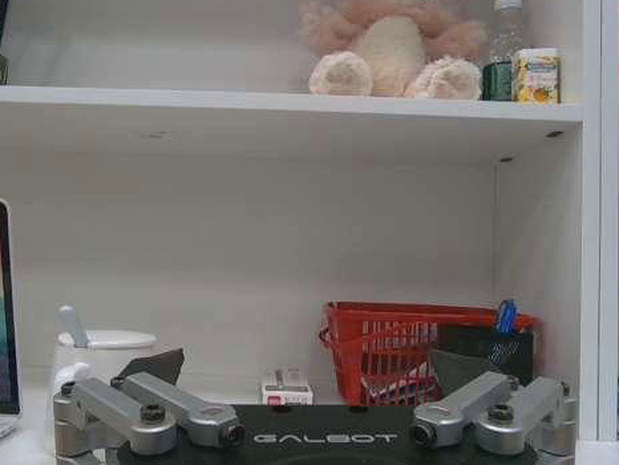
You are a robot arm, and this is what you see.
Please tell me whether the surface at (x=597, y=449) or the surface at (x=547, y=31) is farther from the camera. I think the surface at (x=547, y=31).
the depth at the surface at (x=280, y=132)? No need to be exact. Looks like 64 cm.
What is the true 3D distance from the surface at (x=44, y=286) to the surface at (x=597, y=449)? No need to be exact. Around 73 cm.
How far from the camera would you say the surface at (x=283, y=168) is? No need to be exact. Maybe 78 cm.
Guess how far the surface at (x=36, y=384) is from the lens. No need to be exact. Roughly 64 cm.
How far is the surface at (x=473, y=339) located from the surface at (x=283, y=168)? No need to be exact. 40 cm
